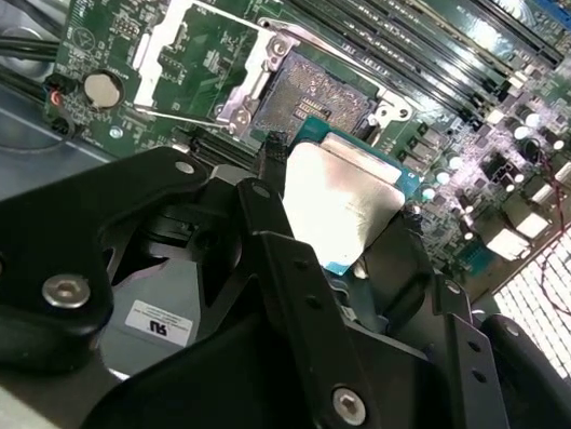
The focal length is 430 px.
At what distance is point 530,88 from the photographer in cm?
24.4

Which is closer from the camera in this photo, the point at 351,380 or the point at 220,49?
the point at 351,380

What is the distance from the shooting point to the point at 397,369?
0.082 metres

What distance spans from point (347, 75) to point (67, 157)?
6.83 inches

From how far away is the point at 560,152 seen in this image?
10.24 inches

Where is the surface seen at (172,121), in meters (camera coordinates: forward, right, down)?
(0.268, -0.070, -0.057)

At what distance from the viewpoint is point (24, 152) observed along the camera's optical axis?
24.2 cm

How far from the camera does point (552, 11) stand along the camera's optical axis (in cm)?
21.6

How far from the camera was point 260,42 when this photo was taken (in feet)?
0.769

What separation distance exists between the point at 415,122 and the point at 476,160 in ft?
0.162

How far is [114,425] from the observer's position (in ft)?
0.174

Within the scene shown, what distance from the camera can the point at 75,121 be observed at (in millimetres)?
272

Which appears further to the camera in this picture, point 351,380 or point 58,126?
point 58,126

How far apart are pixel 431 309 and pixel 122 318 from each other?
14.6 centimetres

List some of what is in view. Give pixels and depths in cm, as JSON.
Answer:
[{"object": "cover", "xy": [191, 54], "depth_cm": 24.6}, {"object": "cpu", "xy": [338, 199], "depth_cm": 14.7}]

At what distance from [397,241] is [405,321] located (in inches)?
1.29

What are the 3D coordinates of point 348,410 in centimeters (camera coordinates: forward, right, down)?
(6.0, 0.9, 2.8)

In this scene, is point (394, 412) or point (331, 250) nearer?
point (394, 412)
